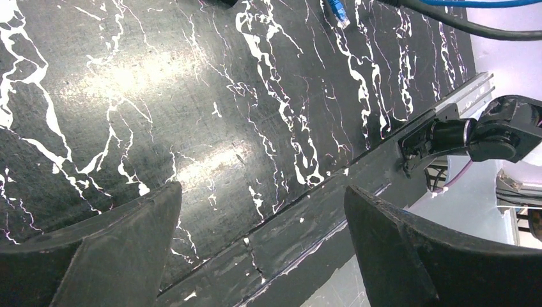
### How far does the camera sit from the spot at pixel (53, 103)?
~8.1 in

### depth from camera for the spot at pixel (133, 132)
~9.3 in

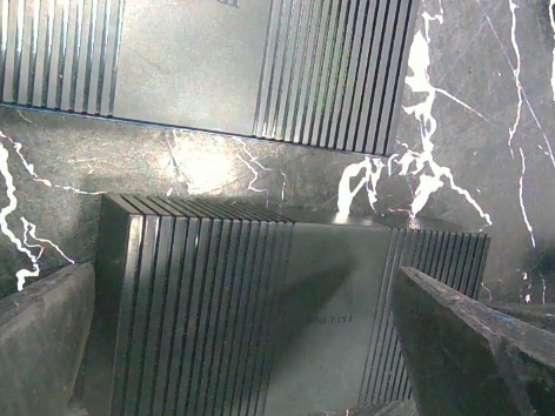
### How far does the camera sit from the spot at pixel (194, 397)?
~5.7 in

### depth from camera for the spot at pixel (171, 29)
~4.8 in

